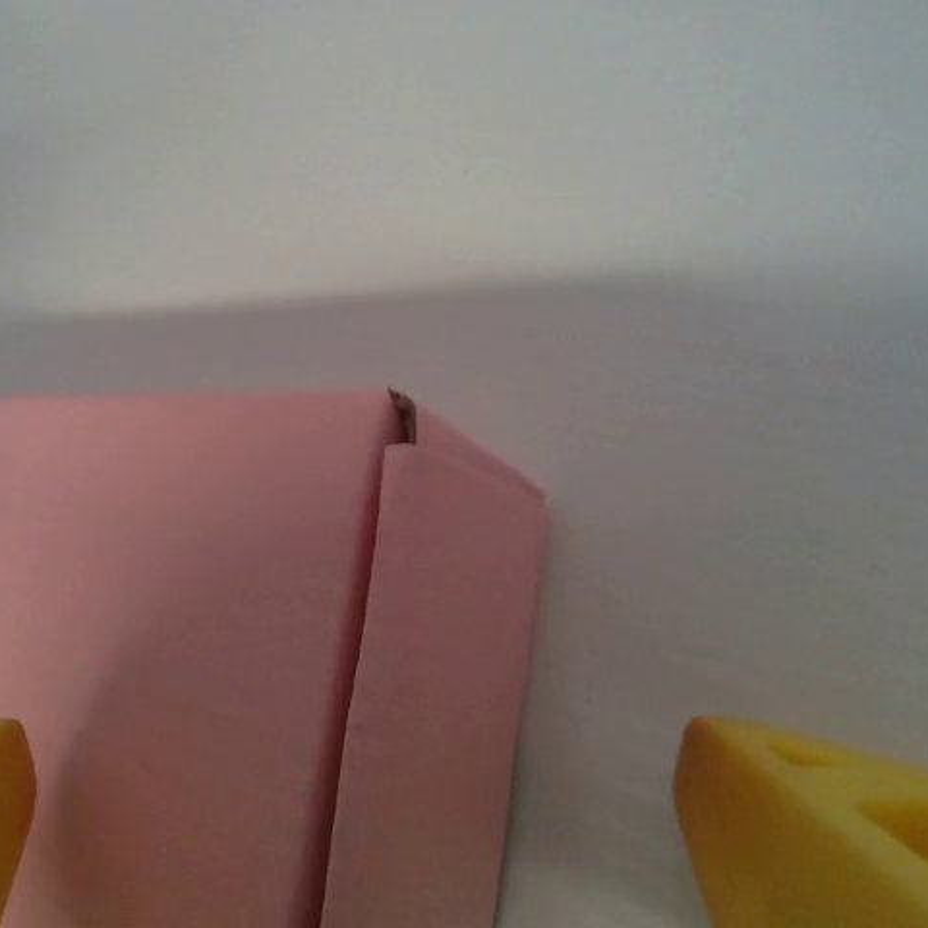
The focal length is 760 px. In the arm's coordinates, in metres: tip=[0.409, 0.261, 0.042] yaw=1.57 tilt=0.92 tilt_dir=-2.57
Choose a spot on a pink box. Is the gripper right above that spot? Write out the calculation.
Pink box: pixel (246, 609)
Going straight down, the gripper lands at: (363, 750)
Error right in the picture ≈ -0.005 m
Error up in the picture ≈ 0.017 m
Picture right, in the arm's axes = (cos(yaw), sin(yaw)) = (cos(1.57), sin(1.57)) = (0.001, 1.000)
Picture up, in the arm's axes = (-sin(yaw), cos(yaw)) = (-1.000, 0.001)
Move = error right × picture right + error up × picture up = -0.005 × (0.001, 1.000) + 0.017 × (-1.000, 0.001) = (-0.017, -0.005) m
Target = tip + move = (0.409, 0.261) + (-0.017, -0.005) = (0.392, 0.256) m
Length of the move = √((-0.017)² + (-0.005)²) = 0.018 m
Lined up (within 0.02 m)? 0.018 < 0.02, so yes
